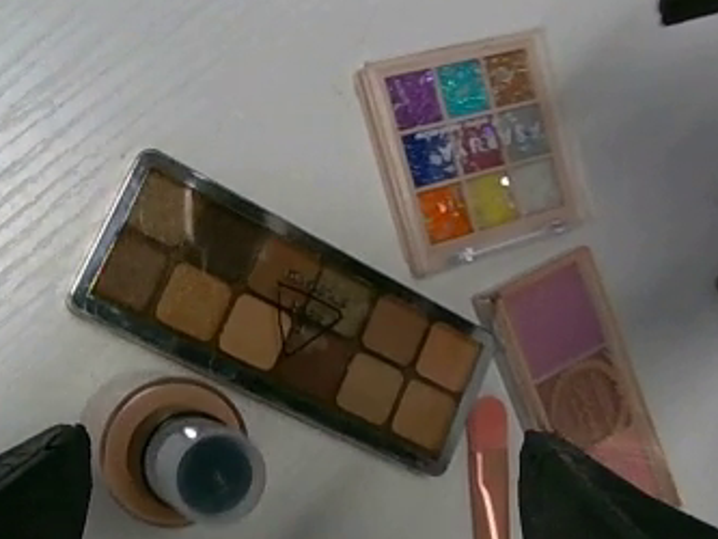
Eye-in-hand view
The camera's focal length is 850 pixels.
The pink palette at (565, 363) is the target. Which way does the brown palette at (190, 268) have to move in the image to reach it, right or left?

right

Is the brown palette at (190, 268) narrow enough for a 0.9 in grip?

nope

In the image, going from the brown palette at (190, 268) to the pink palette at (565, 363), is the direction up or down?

down

